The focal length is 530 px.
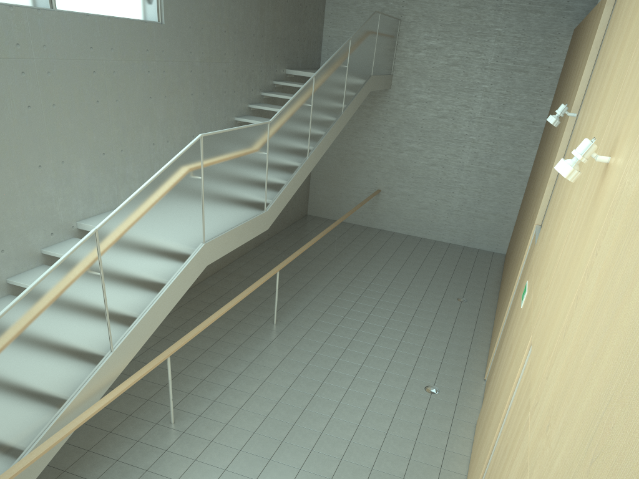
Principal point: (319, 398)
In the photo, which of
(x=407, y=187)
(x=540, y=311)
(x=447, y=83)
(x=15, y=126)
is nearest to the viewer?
(x=540, y=311)

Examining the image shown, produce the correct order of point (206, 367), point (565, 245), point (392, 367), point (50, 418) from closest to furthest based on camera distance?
1. point (565, 245)
2. point (50, 418)
3. point (206, 367)
4. point (392, 367)

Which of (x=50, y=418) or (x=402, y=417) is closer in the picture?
(x=50, y=418)

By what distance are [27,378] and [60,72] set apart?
11.0ft

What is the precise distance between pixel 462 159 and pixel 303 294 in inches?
203

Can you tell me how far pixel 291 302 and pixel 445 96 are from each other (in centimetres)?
581

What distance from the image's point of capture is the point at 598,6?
17.9 ft

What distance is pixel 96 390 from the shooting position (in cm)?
438

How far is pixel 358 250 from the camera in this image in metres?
10.9

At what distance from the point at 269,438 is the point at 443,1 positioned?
9337 millimetres

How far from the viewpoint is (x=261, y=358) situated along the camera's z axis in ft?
22.5

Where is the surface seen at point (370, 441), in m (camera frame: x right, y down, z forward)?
(0.54, 0.47, 5.65)

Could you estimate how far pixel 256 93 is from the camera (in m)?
8.81

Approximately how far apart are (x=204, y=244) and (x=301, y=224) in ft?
23.1

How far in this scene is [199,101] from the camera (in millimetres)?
7342

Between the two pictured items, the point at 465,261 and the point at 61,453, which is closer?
the point at 61,453

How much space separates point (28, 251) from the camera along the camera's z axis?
5.28 meters

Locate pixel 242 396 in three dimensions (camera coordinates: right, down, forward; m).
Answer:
(-0.89, -0.02, 6.11)

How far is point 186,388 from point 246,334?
1560mm

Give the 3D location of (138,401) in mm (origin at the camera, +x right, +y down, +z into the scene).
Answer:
(-1983, 42, 5819)

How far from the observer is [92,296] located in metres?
4.06

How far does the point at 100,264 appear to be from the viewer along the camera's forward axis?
13.3 ft

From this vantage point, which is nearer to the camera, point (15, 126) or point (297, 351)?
point (15, 126)
